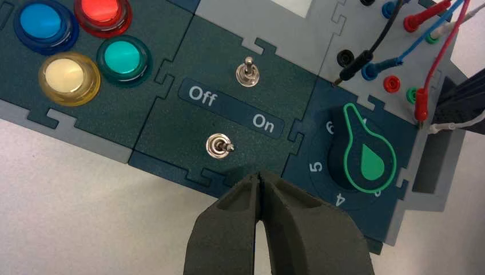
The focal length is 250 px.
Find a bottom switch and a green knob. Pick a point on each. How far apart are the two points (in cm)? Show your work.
Bottom switch: pixel (218, 146), depth ≈ 16.8 cm
Green knob: pixel (368, 157), depth ≈ 17.1 cm
Offset across the image ≈ 10.3 cm
Depth offset = 17.1 - 16.8 = 0.3 cm
Distance = √(offset across the image² + depth offset²) = √(10.3² + 0.3²) = 10.3 cm
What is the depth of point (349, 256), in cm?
6.9
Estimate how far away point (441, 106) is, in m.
0.21
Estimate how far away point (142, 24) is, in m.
0.16
